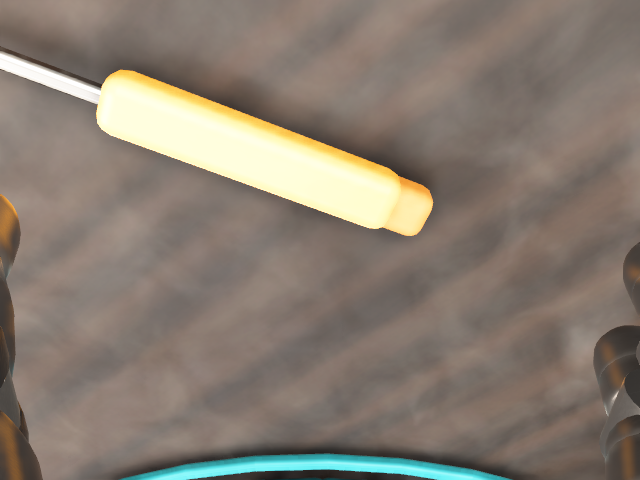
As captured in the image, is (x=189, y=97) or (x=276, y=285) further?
(x=276, y=285)

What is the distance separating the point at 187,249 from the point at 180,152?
6.3 centimetres

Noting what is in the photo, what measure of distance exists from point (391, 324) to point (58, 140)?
0.182 metres

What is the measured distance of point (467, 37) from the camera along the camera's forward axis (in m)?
0.238

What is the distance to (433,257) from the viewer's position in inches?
11.40

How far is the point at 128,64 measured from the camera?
0.246 metres

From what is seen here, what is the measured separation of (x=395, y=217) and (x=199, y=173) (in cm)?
9.0

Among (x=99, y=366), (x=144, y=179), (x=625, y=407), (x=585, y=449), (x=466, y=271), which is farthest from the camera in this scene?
(x=585, y=449)

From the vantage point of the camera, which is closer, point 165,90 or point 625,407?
point 625,407

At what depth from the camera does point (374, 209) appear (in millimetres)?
253

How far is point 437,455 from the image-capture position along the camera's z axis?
36.0 cm

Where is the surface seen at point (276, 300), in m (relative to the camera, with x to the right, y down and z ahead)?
(-0.022, 0.031, 0.305)

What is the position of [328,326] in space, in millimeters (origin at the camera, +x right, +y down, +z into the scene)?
(4, 45, 312)

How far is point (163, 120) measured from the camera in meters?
0.235

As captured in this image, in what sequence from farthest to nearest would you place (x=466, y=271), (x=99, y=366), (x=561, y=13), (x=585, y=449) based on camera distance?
(x=585, y=449) → (x=99, y=366) → (x=466, y=271) → (x=561, y=13)

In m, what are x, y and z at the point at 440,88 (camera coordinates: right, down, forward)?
(0.050, -0.063, 0.248)

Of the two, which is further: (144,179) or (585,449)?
(585,449)

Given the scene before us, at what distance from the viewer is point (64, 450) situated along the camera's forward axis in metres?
0.365

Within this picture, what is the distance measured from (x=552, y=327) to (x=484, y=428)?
0.078 meters

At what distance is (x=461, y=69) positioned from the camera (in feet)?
0.801

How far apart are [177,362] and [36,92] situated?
0.155 meters

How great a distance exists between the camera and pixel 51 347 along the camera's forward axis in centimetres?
32.4

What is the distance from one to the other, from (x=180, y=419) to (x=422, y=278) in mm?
166
